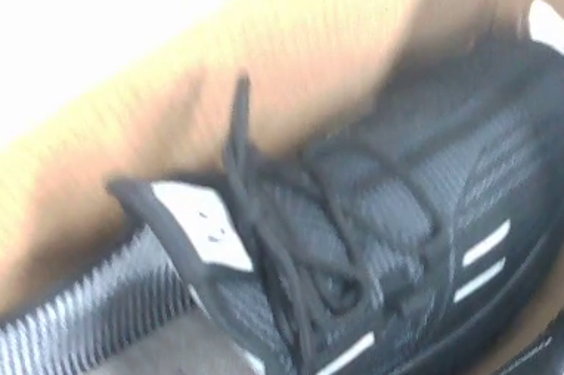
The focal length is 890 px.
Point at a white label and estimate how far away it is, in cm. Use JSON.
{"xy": [200, 210], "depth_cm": 26.8}
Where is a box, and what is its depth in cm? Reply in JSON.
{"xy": [84, 62], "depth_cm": 26.8}
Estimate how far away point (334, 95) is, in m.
0.366
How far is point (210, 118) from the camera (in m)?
0.322
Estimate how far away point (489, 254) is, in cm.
33.4
